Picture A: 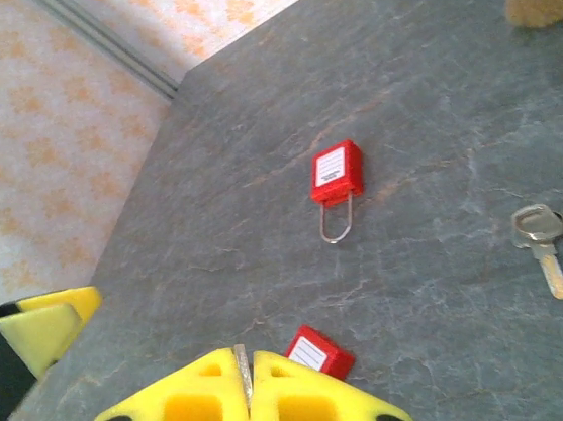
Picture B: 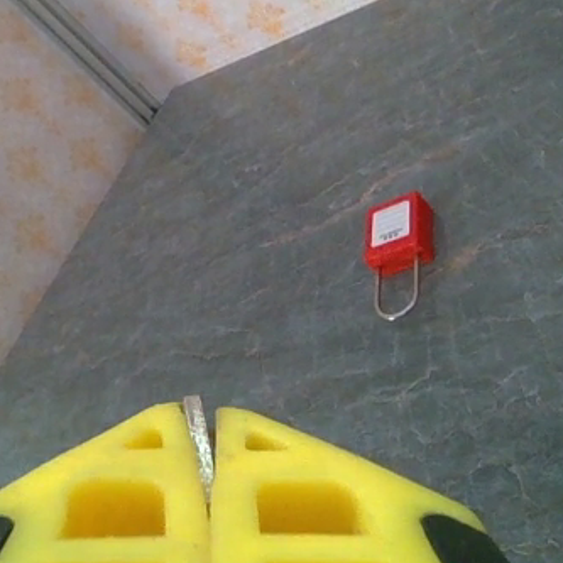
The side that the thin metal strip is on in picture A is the left.
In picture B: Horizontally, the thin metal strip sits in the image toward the left.
